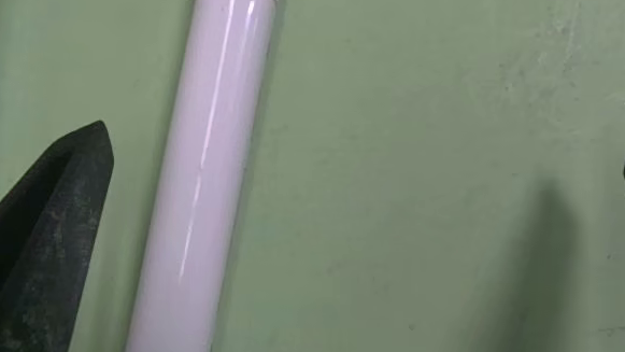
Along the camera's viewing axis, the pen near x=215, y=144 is 13 cm out.
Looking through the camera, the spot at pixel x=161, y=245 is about 13 cm away.
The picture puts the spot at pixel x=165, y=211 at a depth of 13 cm.
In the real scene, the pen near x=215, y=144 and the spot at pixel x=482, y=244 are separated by 6 cm, point to point.
